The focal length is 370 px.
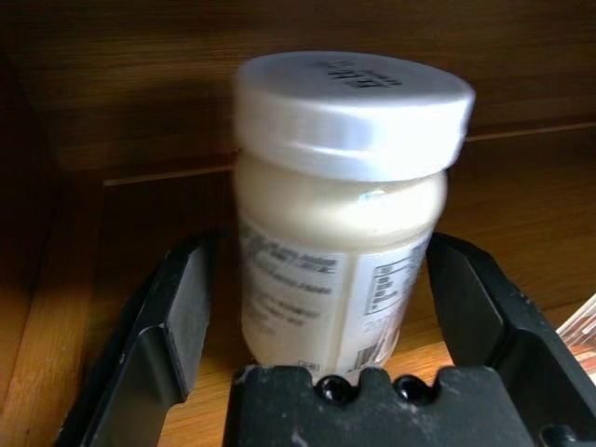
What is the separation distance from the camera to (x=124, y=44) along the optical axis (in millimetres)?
184

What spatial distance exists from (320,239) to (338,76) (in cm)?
3.7

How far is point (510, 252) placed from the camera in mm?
184

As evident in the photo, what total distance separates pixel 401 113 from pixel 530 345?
0.164ft

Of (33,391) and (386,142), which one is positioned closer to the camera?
(386,142)

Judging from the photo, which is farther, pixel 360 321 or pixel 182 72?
pixel 182 72

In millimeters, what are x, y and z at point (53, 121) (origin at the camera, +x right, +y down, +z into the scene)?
(-136, -57, 199)

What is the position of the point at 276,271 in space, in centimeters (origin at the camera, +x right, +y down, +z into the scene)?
(-0.6, 1.2, 9.0)

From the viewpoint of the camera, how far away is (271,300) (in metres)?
0.10

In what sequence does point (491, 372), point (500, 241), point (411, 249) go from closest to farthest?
1. point (491, 372)
2. point (411, 249)
3. point (500, 241)

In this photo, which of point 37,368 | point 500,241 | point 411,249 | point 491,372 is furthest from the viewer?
point 500,241

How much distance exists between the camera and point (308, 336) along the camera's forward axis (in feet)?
0.32

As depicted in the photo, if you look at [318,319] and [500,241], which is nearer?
[318,319]

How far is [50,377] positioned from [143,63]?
6.07 inches

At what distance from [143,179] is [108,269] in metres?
0.07

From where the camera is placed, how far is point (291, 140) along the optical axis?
72 mm

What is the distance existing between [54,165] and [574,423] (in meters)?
0.24

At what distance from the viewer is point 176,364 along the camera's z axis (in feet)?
0.24

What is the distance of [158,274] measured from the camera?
8.0 cm

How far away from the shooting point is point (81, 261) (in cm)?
16.5

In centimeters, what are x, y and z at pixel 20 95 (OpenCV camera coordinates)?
(-14.1, -6.5, 18.2)

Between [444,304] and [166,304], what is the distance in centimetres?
6.9

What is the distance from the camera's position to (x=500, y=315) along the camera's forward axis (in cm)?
7.1
